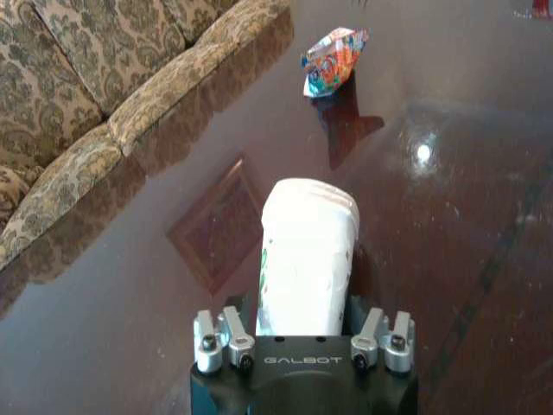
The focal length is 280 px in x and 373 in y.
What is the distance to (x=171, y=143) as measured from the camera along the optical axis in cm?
66.0

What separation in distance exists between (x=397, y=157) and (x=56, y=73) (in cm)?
165.1

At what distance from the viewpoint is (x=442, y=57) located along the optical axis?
1.242 feet

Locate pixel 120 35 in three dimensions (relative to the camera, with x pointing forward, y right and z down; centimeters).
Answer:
(144.3, -82.2, -68.8)

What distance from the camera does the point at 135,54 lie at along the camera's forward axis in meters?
1.480

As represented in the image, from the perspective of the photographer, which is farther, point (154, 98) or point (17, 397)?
point (154, 98)

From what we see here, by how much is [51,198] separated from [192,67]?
0.631 meters

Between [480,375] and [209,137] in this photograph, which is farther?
[209,137]

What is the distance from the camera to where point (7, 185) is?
1.102 m

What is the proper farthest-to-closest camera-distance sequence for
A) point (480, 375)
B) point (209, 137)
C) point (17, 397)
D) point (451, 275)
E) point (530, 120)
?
point (209, 137) → point (17, 397) → point (530, 120) → point (451, 275) → point (480, 375)

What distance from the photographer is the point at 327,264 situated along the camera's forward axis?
0.214 meters

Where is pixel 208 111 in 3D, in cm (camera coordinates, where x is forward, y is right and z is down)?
(68.0, -17.2, -18.4)

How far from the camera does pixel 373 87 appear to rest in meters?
0.412

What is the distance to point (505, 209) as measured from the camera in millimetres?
223

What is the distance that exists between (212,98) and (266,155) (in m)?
0.350

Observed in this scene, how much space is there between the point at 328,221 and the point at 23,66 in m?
1.689

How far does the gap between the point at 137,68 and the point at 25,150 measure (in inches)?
23.23

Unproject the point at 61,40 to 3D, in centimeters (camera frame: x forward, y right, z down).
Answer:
(134.9, -105.2, -62.4)

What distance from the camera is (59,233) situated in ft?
2.151

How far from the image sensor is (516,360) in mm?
170

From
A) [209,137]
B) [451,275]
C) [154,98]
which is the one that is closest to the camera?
[451,275]

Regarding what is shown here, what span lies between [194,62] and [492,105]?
1.129m
